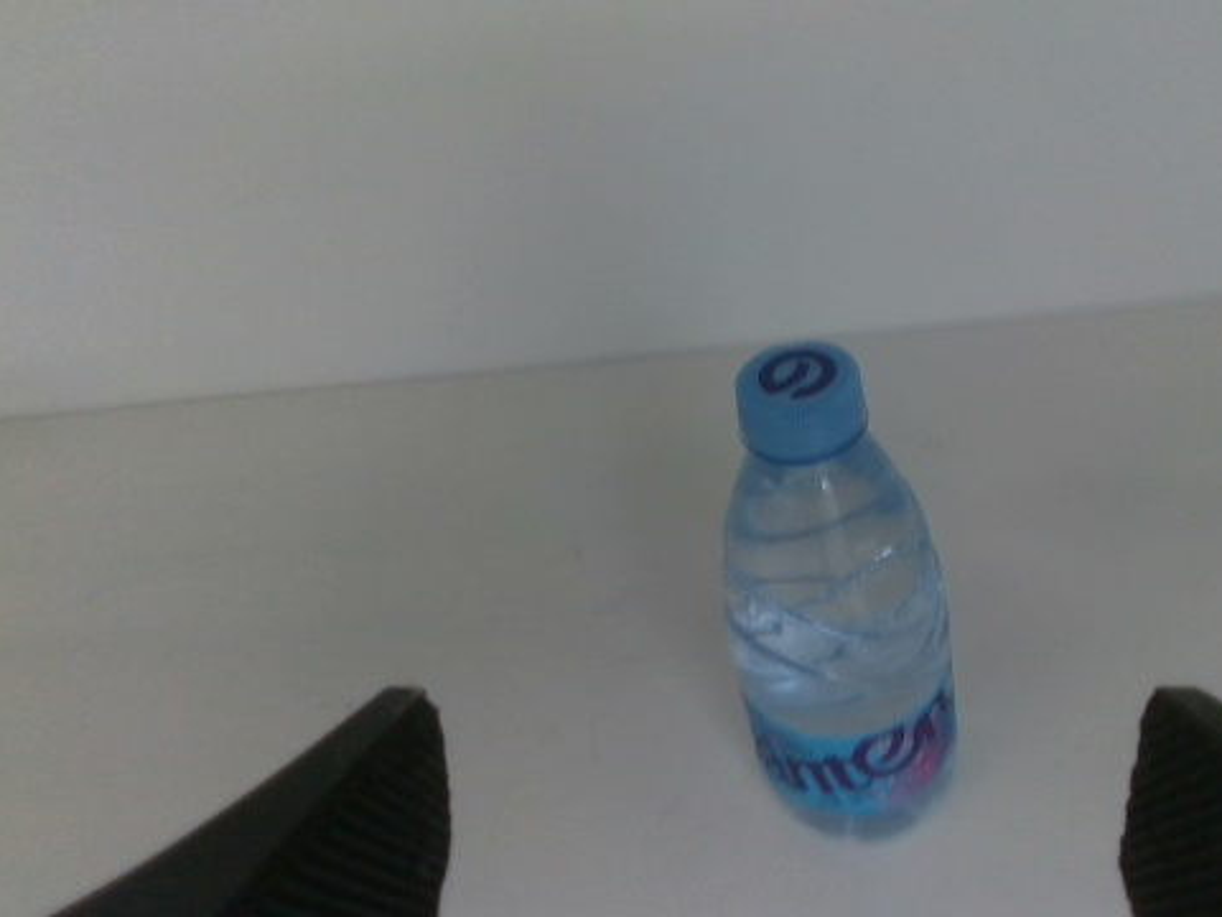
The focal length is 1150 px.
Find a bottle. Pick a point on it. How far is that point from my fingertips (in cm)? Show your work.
Where the fingertips would meet: at (793, 766), depth ≈ 11.9 cm
Bottle: at (843, 612), depth ≈ 29.2 cm
Ahead = object depth - fingertip depth = 29.2 - 11.9 = 17.3 cm
Right of the fingertips ≈ 2.2 cm
Down from the fingertips ≈ 0.7 cm
Distance = √(ahead² + right² + down²) = √(17.3² + 2.2² + 0.7²) = 17.5 cm
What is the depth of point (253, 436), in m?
0.599
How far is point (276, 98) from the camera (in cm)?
51.3
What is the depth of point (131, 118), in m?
0.526
